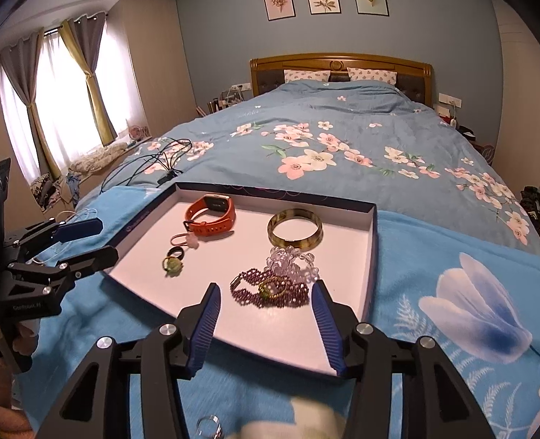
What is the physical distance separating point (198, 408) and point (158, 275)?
0.15 m

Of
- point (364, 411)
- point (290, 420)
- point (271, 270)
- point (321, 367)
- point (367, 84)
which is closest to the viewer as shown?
point (364, 411)

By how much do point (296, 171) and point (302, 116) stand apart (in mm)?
492

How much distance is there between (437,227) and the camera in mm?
218

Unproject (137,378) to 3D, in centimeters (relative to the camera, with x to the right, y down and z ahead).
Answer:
(-11.3, 13.3, 12.8)

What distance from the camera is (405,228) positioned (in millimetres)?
225

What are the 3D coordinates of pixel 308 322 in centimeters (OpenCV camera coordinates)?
(3.1, 8.2, 16.4)

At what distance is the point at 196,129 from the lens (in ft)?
3.61

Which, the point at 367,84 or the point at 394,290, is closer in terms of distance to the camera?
the point at 394,290

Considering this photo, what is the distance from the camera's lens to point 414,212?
0.36 metres

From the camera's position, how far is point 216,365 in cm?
14.1

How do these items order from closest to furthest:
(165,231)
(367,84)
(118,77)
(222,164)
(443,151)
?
(165,231) < (222,164) < (443,151) < (367,84) < (118,77)

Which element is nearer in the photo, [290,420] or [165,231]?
[290,420]

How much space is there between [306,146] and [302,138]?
0.248ft

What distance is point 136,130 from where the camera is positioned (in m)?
2.07

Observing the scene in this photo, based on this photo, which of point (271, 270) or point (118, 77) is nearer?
point (271, 270)

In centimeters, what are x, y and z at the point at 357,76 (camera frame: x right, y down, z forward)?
(74.0, -122.2, 149.4)

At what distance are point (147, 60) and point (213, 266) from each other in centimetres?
269.5

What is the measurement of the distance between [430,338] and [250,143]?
61.6cm

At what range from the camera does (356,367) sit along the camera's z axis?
0.194 ft

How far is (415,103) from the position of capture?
4.216 feet

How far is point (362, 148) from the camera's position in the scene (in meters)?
0.67

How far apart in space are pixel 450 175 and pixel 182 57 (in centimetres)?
300.9
